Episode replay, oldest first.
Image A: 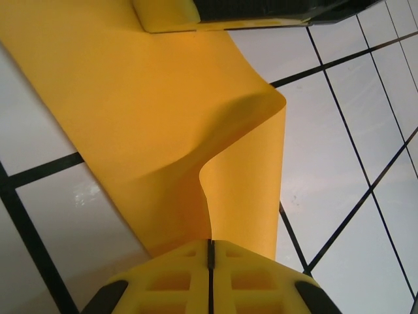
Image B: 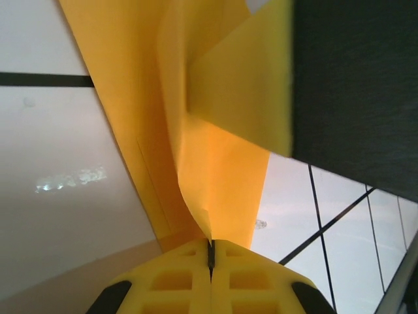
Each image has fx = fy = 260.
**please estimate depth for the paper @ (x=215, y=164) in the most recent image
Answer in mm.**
115 millimetres

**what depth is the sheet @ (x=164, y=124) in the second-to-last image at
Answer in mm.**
105 millimetres

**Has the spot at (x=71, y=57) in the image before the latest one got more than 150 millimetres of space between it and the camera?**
no

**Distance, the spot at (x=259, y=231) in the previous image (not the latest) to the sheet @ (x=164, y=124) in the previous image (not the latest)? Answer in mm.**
60 millimetres

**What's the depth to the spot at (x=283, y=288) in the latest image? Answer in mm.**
61 millimetres

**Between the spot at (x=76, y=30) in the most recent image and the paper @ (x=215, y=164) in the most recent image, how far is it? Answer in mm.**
71 millimetres

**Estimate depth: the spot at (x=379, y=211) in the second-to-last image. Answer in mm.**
200 millimetres

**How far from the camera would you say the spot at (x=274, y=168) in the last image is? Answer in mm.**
149 millimetres

